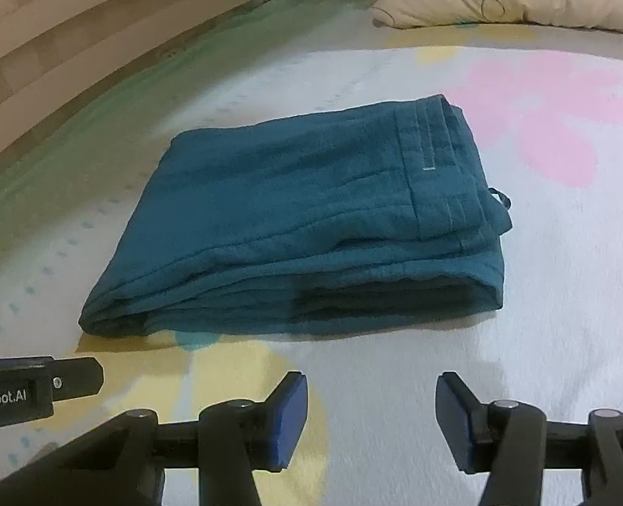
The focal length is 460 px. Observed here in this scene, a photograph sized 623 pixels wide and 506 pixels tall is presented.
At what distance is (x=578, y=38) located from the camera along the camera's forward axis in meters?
0.52

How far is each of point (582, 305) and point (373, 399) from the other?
0.440 feet

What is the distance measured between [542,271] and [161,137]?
50.3 centimetres

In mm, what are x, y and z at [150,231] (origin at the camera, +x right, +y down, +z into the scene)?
(-132, -19, 365)

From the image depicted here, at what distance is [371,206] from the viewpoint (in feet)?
0.89

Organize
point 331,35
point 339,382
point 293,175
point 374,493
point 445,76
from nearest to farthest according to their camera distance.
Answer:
point 374,493, point 339,382, point 293,175, point 445,76, point 331,35

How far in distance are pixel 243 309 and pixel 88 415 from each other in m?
0.13

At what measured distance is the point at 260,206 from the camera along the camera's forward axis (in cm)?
35.4

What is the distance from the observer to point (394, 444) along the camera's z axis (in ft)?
0.70

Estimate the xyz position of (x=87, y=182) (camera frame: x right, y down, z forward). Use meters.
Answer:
(-0.294, -0.094, 0.554)

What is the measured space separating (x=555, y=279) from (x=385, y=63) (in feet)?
1.41

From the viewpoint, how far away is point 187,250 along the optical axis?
32.9 cm

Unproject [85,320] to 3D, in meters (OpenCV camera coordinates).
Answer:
(-0.168, 0.046, 0.313)

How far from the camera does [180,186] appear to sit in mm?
409

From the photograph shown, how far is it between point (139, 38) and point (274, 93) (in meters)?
0.46

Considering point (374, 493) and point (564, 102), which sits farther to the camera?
point (564, 102)

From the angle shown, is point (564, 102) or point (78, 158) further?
point (78, 158)

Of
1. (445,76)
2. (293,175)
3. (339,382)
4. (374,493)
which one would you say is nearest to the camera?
(374,493)

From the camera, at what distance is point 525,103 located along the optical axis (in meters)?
0.41

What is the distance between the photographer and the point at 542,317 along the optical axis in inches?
9.46

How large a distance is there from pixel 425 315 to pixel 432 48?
0.47 meters

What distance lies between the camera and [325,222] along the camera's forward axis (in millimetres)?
276

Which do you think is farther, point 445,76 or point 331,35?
point 331,35
